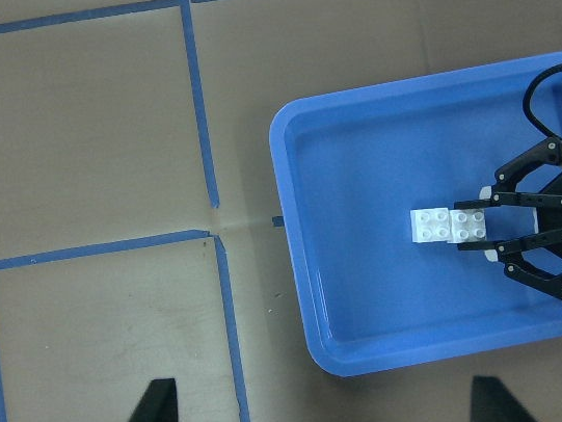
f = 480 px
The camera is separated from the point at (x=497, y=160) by forty-eight centimetres.
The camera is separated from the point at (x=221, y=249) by forty-nine centimetres.
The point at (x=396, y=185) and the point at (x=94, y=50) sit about thirty-four centimetres from each other.
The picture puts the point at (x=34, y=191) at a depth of forty-nine centimetres.
